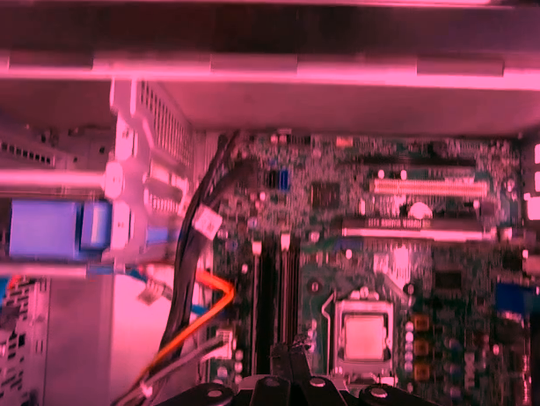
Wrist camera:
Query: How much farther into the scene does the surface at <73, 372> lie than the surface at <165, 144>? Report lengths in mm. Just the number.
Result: 72
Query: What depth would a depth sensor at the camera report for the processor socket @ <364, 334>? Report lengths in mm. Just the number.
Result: 264
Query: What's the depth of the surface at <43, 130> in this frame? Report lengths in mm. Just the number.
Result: 275
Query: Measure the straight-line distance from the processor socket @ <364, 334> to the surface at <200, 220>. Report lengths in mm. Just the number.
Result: 155
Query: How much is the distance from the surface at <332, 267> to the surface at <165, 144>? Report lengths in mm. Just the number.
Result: 155
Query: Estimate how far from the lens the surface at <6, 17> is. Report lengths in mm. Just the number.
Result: 114
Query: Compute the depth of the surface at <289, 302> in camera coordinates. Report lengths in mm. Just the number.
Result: 266
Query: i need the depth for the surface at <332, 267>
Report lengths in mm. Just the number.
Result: 274
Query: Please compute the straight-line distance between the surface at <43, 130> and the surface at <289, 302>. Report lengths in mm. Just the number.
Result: 238
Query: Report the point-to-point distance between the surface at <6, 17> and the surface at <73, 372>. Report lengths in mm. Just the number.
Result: 274
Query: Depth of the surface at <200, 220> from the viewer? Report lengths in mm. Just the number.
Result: 208
